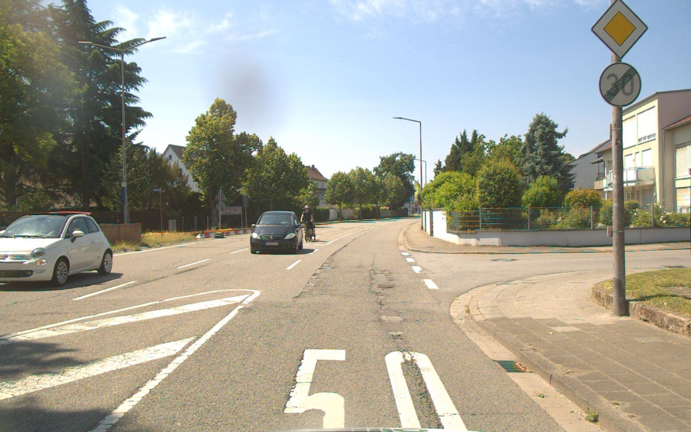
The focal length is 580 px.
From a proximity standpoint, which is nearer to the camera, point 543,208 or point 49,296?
point 49,296

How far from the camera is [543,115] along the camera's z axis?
2834 inches

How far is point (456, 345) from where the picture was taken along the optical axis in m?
6.99

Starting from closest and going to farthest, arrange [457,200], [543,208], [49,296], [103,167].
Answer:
[49,296] → [543,208] → [457,200] → [103,167]

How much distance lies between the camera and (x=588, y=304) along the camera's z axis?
29.8ft

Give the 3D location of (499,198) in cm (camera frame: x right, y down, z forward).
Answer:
(613, -57, 2407)

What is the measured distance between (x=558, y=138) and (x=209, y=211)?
4236cm

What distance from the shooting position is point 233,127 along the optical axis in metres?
49.0

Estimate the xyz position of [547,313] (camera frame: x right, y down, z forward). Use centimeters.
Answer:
(289, 141, 854)

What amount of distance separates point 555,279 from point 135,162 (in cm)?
3414

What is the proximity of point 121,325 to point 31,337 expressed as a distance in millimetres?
1142

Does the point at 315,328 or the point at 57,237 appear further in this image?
the point at 57,237

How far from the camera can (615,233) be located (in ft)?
76.1

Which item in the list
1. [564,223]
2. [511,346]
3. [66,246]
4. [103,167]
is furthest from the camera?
[103,167]

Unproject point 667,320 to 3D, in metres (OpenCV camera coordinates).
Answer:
(3.91, 1.28, 7.18)

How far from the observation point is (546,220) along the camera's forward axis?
953 inches

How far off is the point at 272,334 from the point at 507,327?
3093 millimetres

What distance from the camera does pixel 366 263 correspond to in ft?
57.8

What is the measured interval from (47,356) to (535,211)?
73.9 ft

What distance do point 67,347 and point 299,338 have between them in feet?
8.85

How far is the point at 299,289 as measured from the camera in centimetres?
1179

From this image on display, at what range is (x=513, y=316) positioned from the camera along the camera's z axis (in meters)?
8.35

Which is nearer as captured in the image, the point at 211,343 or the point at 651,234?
the point at 211,343
